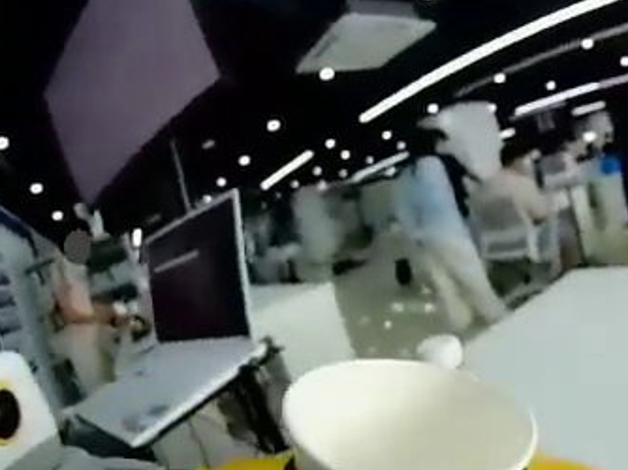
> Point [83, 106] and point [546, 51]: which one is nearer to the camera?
point [83, 106]
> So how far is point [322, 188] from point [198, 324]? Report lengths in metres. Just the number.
4.79
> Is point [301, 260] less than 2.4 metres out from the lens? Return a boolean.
false
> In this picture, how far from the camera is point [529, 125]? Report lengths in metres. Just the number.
2.90
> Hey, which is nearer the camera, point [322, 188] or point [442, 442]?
point [442, 442]
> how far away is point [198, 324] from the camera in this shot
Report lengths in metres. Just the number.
0.67
